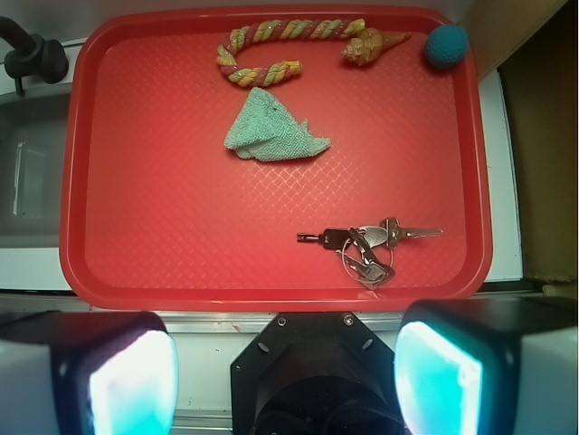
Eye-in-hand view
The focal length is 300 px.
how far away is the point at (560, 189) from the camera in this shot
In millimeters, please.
About 237 mm
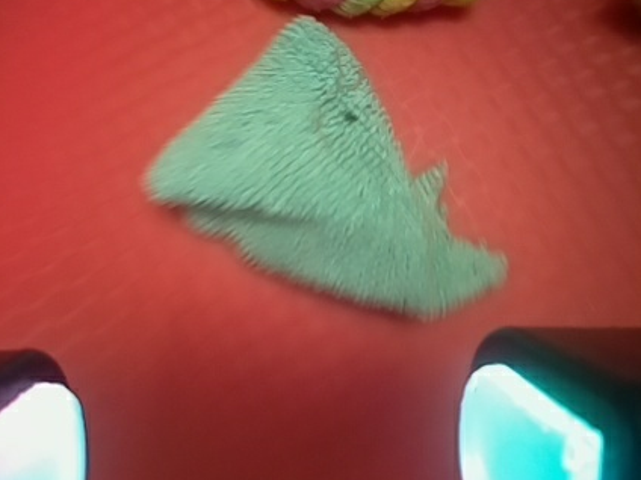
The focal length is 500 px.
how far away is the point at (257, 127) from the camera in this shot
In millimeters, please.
About 123 mm
